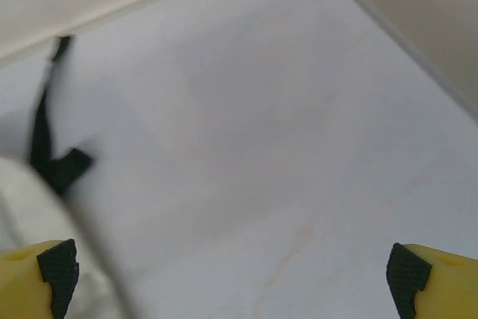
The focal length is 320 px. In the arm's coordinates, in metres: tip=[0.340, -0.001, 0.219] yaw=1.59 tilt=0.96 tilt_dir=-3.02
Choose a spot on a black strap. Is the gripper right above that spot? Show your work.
Black strap: pixel (45, 142)
Going straight down, the gripper lands at: (264, 294)
Error right in the picture ≈ -0.246 m
Error up in the picture ≈ 0.160 m
Picture right, in the arm's axes = (cos(yaw), sin(yaw)) = (cos(1.59), sin(1.59)) = (-0.019, 1.000)
Picture up, in the arm's axes = (-sin(yaw), cos(yaw)) = (-1.000, -0.019)
Move = error right · picture right + error up · picture up = -0.246 · (-0.019, 1.000) + 0.160 · (-1.000, -0.019) = (-0.155, -0.249) m
New position = tip + move = (0.340, -0.001) + (-0.155, -0.249) = (0.185, -0.250) m
Distance to move = √((-0.155)² + (-0.249)²) = 0.293 m
Lined up (within 0.02 m)? 0.293 ≥ 0.02, so no
